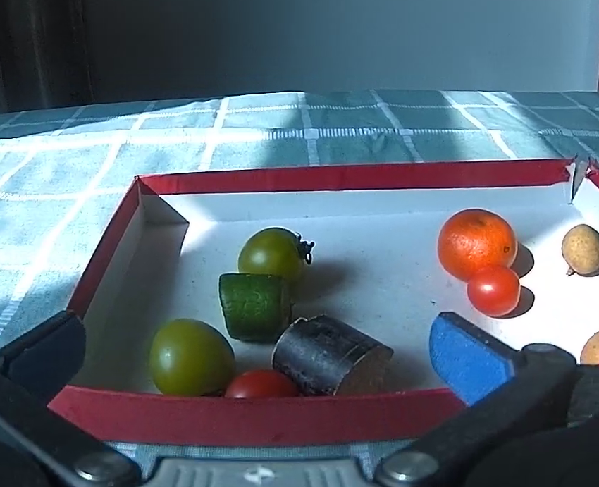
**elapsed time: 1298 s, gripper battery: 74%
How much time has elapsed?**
The elapsed time is 1298 seconds.

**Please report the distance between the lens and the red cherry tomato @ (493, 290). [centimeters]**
I'd say 25.0 cm.

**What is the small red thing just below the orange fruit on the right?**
A cherry tomato

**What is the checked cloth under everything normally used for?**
It is normally used to cover and protect a table.

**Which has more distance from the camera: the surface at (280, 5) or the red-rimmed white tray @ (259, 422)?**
The surface at (280, 5) sits farther back.

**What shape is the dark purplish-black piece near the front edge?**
A short cylinder

